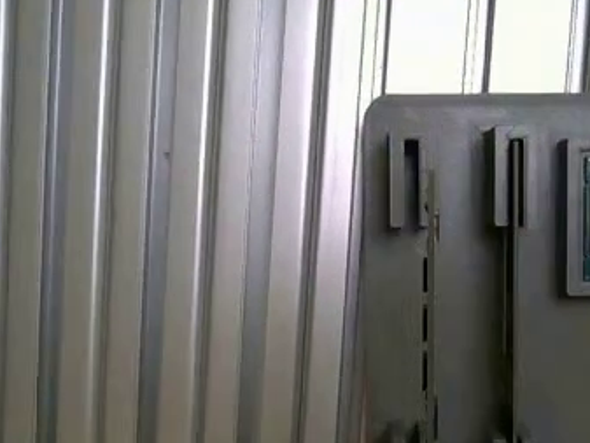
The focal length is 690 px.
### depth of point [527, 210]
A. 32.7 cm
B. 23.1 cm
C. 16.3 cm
B.

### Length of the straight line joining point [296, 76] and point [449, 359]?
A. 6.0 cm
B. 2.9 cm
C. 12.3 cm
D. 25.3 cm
C.

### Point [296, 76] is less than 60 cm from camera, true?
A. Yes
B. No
A.

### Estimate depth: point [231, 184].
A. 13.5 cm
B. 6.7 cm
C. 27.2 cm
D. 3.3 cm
C.

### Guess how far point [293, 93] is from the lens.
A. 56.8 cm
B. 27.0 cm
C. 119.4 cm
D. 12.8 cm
B.

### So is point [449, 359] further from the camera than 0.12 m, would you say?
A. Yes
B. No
A.

